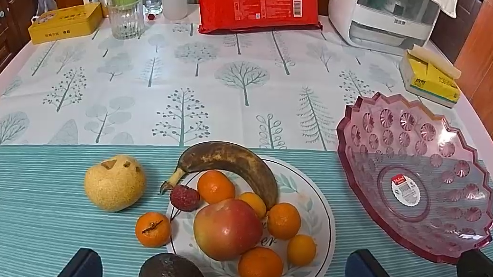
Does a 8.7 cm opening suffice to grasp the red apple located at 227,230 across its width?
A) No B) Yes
B)
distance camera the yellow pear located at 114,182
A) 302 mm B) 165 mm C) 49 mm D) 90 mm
A)
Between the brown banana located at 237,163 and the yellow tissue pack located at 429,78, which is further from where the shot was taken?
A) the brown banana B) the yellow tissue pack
B)
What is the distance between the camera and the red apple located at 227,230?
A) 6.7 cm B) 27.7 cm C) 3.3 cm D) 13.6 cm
B)
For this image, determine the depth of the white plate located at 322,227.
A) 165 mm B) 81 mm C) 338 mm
C)
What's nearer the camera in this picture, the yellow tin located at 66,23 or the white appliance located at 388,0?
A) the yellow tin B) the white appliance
B)
